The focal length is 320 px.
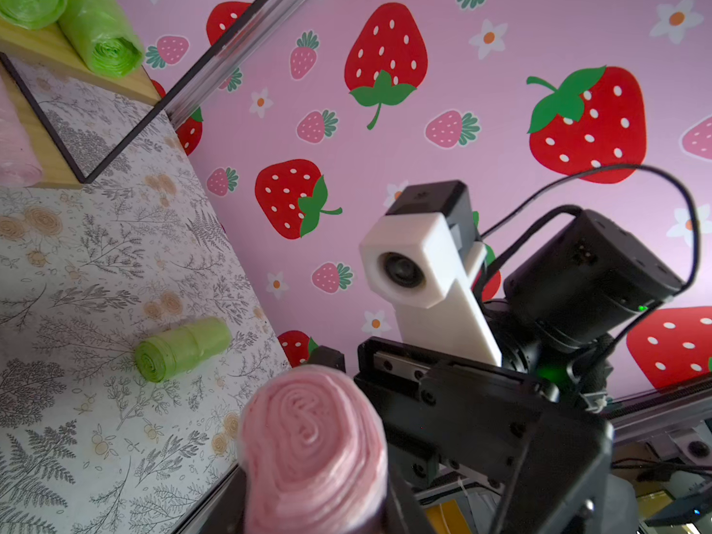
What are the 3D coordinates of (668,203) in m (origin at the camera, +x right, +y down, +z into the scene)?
(0.501, -0.094, 0.589)

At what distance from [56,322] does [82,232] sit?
0.133m

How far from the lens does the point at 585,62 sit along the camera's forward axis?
60.4 cm

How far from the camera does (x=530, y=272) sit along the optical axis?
7.54 inches

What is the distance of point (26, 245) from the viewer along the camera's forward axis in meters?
0.324

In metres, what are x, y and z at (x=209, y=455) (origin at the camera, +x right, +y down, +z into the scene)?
(-0.195, 0.234, 0.399)

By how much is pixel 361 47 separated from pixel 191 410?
692 mm

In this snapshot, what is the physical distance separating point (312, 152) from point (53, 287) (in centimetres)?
51.2

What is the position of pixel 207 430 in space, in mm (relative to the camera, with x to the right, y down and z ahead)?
(-204, 211, 414)

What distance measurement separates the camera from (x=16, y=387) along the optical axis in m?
0.257

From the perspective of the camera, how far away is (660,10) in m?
0.584

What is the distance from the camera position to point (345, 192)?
0.693 meters

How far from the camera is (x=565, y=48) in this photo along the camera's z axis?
0.609 m

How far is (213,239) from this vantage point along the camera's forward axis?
65.7cm

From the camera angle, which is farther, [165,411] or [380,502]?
[165,411]

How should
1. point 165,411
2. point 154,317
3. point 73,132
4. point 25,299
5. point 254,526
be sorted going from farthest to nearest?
point 73,132
point 154,317
point 165,411
point 25,299
point 254,526

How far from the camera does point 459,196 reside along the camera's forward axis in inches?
5.34

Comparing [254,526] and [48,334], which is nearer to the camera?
[254,526]

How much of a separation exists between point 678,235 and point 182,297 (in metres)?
0.811

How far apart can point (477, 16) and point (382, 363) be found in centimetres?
68.1

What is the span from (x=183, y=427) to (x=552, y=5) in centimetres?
84.9

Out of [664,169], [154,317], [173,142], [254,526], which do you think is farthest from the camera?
[173,142]

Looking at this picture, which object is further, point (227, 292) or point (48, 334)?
point (227, 292)
